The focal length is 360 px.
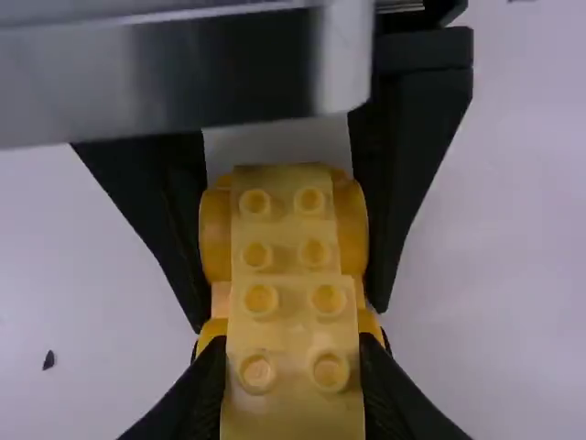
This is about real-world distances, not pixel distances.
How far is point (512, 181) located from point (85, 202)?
0.19 m

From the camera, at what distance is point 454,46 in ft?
0.28

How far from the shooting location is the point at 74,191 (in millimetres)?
159

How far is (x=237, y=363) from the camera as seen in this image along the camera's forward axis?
8.4cm

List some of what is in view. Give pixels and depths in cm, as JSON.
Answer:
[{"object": "wheels", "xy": [217, 235], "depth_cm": 11.2}]

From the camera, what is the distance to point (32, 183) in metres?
0.16

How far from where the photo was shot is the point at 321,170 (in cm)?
11.7

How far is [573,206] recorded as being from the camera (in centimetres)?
15.4

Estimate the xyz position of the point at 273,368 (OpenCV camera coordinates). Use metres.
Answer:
(-0.005, 0.034, 0.083)

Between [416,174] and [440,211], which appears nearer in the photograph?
[416,174]

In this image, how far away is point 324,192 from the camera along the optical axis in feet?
0.37

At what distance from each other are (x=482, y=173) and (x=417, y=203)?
0.08m

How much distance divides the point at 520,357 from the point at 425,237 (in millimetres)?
55

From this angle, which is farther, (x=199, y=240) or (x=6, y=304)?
(x=6, y=304)

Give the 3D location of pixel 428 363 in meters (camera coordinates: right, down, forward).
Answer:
(0.049, 0.051, 0.131)

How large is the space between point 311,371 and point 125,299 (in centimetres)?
9.1

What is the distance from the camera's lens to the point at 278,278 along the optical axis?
0.321 feet

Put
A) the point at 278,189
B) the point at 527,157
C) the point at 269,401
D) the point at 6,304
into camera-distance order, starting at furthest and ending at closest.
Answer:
the point at 527,157 > the point at 6,304 > the point at 278,189 > the point at 269,401
